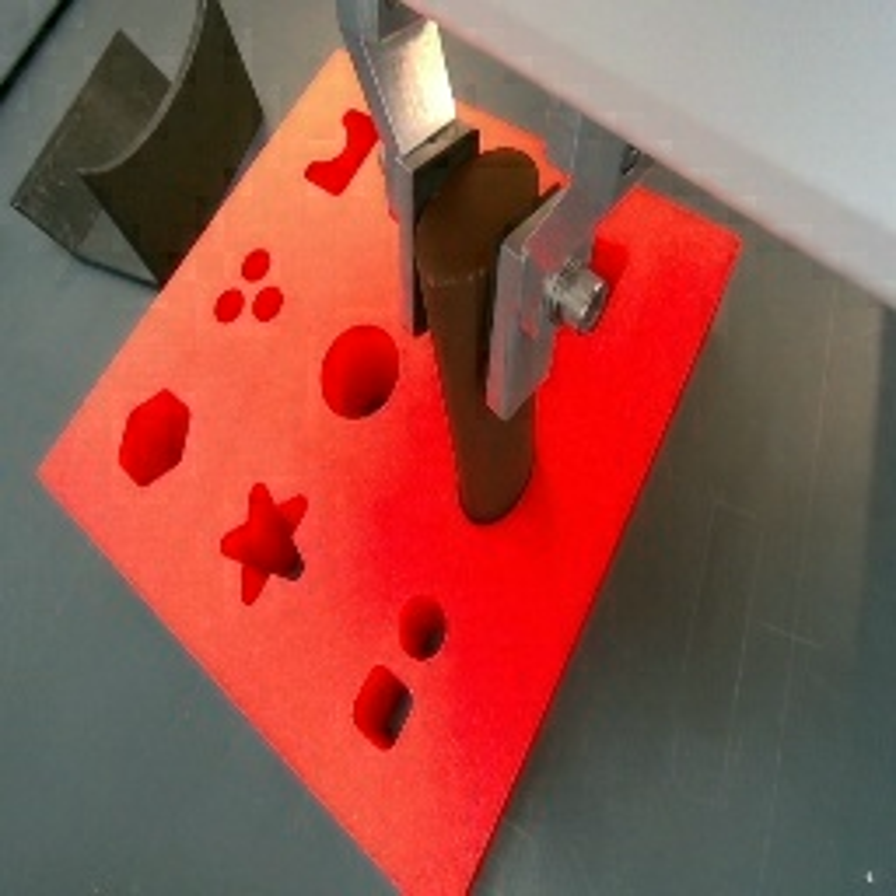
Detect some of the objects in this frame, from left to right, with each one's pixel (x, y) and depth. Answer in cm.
dark gray curved block: [138, 166], 29.6 cm
red board with holes: [267, 456], 22.9 cm

